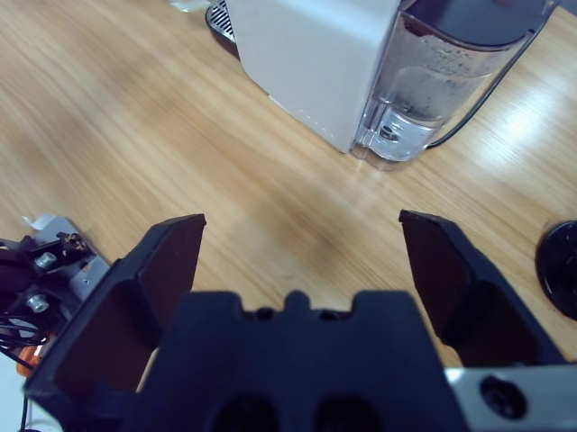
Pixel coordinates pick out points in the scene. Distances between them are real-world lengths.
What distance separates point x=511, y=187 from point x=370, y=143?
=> The distance is about 176 millimeters.
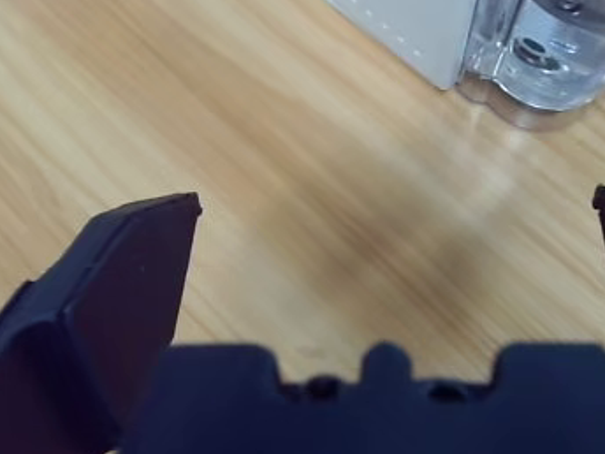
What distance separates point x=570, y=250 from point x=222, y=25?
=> The distance is about 235 millimeters.
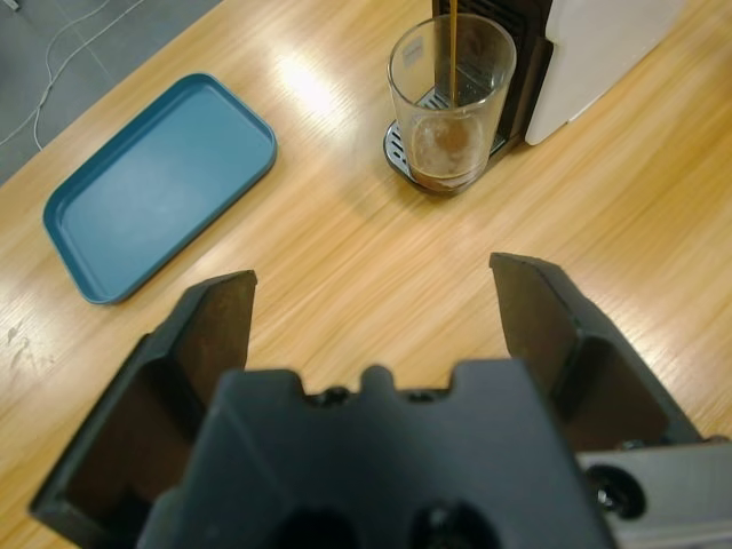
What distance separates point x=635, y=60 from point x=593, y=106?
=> The distance is about 52 millimeters.
